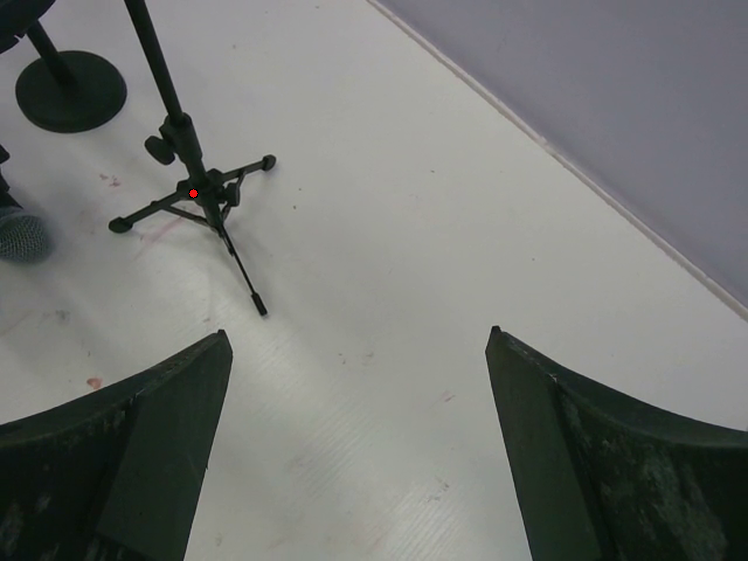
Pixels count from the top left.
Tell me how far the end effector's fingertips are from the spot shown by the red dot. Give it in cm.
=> ~30.6 cm.
